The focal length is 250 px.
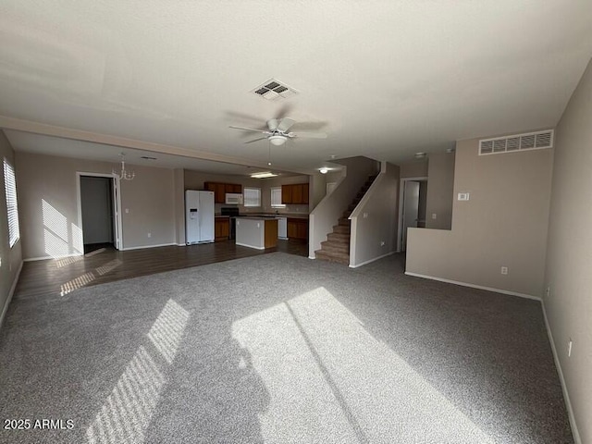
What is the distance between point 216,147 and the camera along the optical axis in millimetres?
4949

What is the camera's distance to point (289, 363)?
85.7 inches

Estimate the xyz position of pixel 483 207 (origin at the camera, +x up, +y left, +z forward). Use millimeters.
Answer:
(239, -3129, 4141)

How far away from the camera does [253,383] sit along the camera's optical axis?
192 cm

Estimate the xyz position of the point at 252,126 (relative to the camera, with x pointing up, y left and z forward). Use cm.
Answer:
(141, 64, 366)

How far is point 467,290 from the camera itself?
13.4 ft

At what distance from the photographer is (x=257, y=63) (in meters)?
2.03

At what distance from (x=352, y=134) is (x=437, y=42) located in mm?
2328

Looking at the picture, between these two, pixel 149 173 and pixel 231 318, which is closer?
pixel 231 318

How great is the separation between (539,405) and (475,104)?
286 centimetres

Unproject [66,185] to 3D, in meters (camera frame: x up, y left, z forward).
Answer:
(0.92, 5.76, 6.21)

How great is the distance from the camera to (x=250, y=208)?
418 inches

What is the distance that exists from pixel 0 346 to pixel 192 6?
11.2ft

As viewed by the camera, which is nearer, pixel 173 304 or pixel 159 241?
pixel 173 304

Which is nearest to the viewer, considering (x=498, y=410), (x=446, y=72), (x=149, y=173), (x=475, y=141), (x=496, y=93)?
(x=498, y=410)

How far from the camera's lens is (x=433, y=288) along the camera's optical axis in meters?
4.20

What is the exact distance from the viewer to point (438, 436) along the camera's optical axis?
1.48 metres

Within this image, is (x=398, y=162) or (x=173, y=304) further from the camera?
(x=398, y=162)

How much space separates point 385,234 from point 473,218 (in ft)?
8.65

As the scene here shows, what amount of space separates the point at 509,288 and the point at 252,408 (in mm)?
4355

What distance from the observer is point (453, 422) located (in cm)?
158

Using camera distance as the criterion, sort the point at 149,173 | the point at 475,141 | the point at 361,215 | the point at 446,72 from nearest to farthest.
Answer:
the point at 446,72
the point at 475,141
the point at 361,215
the point at 149,173

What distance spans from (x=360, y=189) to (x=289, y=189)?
2.82 meters
